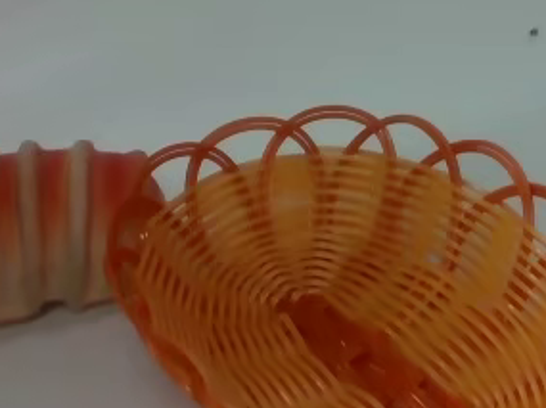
estimated 3D distance, point (265, 69) to point (384, 234) (meters) ... 0.163
point (384, 234) depth estimate (meters) ... 0.399
depth to point (238, 236) (meters) ... 0.398
point (31, 295) camera distance (meters) ... 0.393
point (246, 194) or point (265, 69) nearer camera ... point (246, 194)
